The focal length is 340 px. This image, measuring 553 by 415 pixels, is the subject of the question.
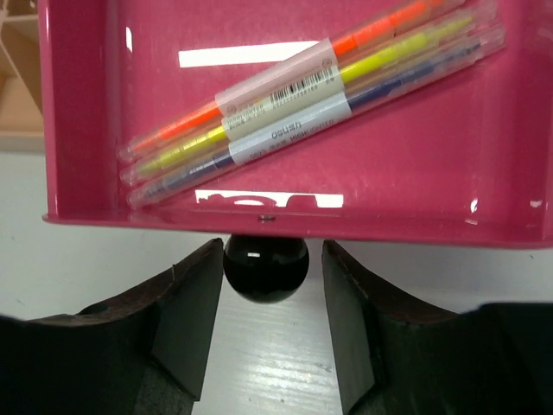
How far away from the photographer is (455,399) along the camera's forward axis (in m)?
0.040

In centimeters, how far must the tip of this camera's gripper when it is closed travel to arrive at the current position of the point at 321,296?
8.8

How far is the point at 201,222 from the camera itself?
0.120m

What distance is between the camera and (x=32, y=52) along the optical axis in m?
0.235

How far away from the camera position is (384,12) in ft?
0.384

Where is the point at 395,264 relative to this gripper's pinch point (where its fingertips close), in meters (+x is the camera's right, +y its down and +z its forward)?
(0.076, 0.018, 0.065)

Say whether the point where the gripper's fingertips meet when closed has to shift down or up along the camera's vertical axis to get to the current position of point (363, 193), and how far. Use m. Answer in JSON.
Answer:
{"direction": "up", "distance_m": 0.023}

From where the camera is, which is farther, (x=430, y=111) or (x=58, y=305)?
(x=58, y=305)

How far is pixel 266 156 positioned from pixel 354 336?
76 millimetres

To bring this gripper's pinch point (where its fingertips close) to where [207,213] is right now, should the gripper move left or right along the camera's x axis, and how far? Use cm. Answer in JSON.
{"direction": "left", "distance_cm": 2.4}

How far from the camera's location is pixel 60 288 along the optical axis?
0.895ft

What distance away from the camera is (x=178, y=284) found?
3.69 inches

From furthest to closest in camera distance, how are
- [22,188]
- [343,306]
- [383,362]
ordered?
[22,188] > [343,306] > [383,362]

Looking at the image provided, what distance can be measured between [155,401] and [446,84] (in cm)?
12.8

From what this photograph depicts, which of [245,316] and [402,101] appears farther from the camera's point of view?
[245,316]

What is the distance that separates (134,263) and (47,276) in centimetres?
8.3

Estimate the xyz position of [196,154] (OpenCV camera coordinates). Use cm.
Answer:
(-3.4, -2.0, 13.3)

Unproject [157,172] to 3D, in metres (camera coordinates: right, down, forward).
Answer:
(-0.051, -0.014, 0.138)

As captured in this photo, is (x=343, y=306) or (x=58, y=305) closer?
(x=343, y=306)

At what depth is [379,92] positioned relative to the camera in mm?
118

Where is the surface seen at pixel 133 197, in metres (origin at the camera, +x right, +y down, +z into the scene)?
(-0.063, -0.003, 0.141)

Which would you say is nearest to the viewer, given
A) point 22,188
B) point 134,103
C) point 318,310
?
point 134,103

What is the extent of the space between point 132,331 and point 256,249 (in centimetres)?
6.2

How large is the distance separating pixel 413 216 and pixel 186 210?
0.088m

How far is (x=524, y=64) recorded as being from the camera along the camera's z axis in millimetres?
102

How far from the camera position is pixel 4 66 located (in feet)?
0.909

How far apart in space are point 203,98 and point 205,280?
0.072 m
